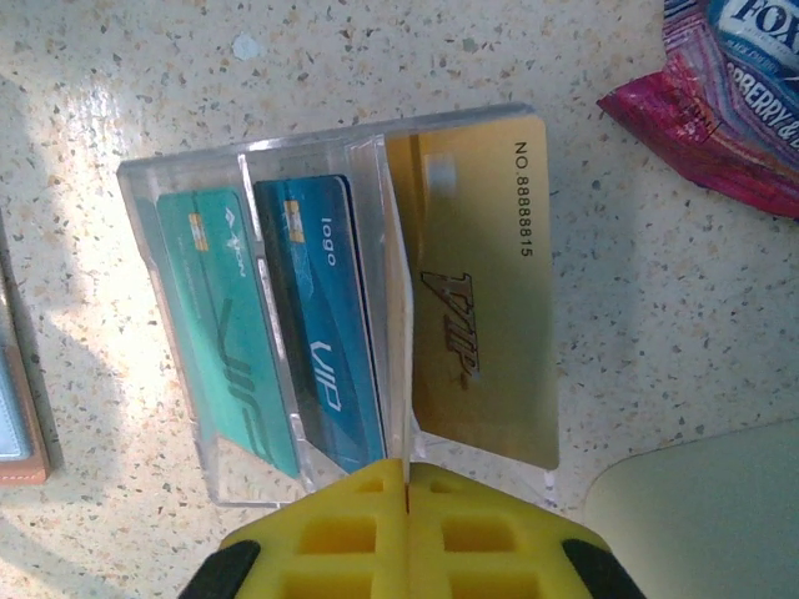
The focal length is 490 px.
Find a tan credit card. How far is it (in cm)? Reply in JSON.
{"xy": [470, 184], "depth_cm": 11.2}
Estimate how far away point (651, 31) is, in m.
0.154
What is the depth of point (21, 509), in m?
0.202
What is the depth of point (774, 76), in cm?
12.2
